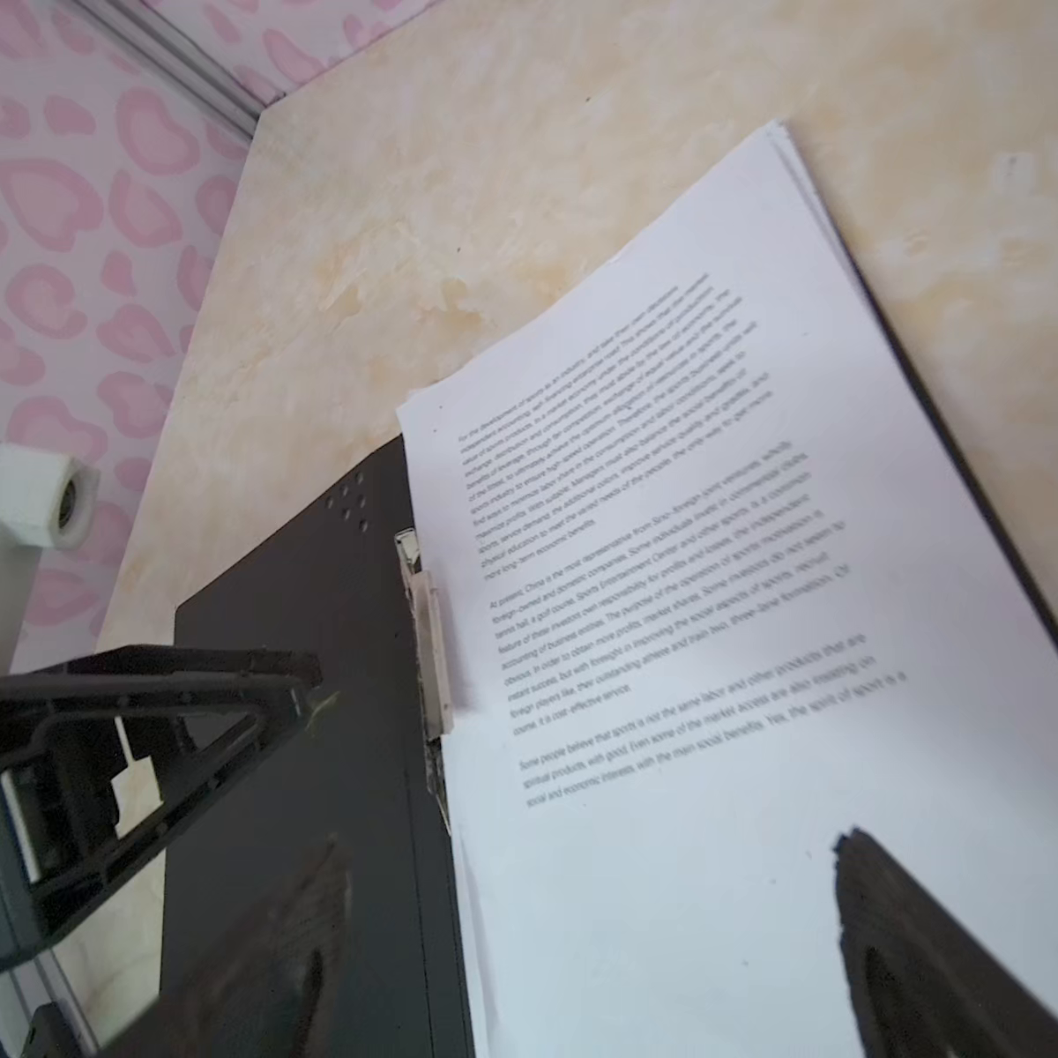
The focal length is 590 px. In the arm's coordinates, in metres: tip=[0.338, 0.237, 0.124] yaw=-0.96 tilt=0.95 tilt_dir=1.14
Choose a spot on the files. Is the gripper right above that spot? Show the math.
Files: at (800, 643)
Where the gripper would land: (793, 801)
Error right in the picture ≈ 0.007 m
Error up in the picture ≈ 0.045 m
Picture right, in the arm's axes = (cos(yaw), sin(yaw)) = (cos(-0.96), sin(-0.96)) = (0.574, -0.819)
Picture up, in the arm's axes = (-sin(yaw), cos(yaw)) = (0.819, 0.574)
Move = error right × picture right + error up × picture up = 0.007 × (0.574, -0.819) + 0.045 × (0.819, 0.574) = (0.041, 0.020) m
Target = tip + move = (0.338, 0.237) + (0.041, 0.020) = (0.379, 0.257) m
Length of the move = √(0.041² + 0.020²) = 0.046 m
Lined up (within 0.02 m)? 0.046 ≥ 0.02, so no
